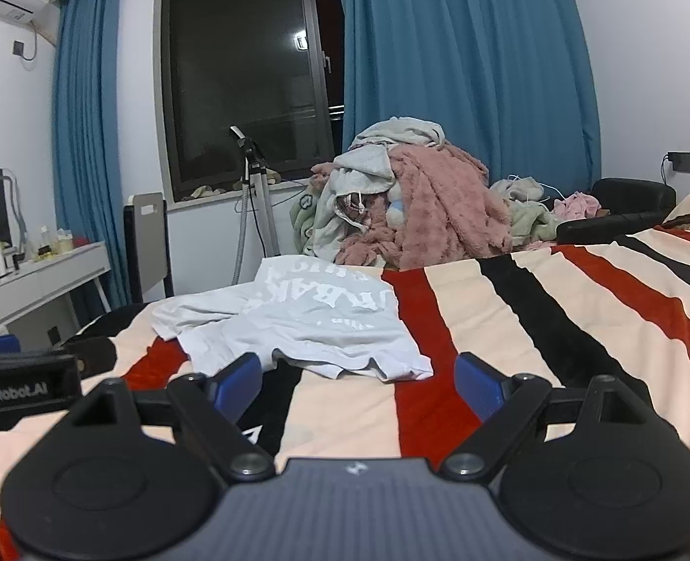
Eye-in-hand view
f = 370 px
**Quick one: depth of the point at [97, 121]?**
about 59.8in

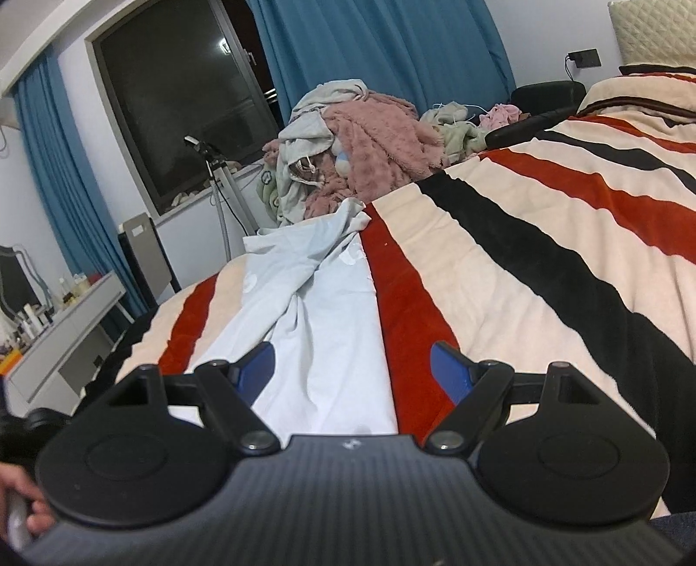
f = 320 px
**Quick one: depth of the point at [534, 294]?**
about 13.1in

